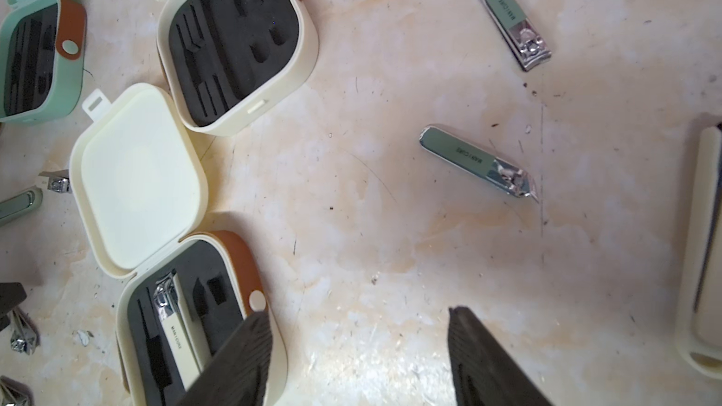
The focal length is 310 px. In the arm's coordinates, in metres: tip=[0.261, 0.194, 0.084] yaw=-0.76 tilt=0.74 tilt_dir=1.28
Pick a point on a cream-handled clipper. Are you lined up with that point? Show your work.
Cream-handled clipper: pixel (710, 309)
Spot straight below the gripper: (409, 289)
Error right in the image: about 0.118 m
Error up in the image: about 0.002 m
Image right, in the arm's axes = (cos(yaw), sin(yaw)) = (cos(-0.76), sin(-0.76)) = (0.725, -0.689)
Image up, in the arm's axes = (-sin(yaw), cos(yaw)) = (0.689, 0.725)
Move = error right * image right + error up * image up = 0.118 * (0.725, -0.689) + 0.002 * (0.689, 0.725) = (0.087, -0.080) m
Target = tip + move = (0.261, 0.194) + (0.087, -0.080) = (0.348, 0.114) m
Distance to move = sqrt(0.087^2 + (-0.080)^2) = 0.118 m
Lined up (within 0.02 m)? 0.118 >= 0.02, so no
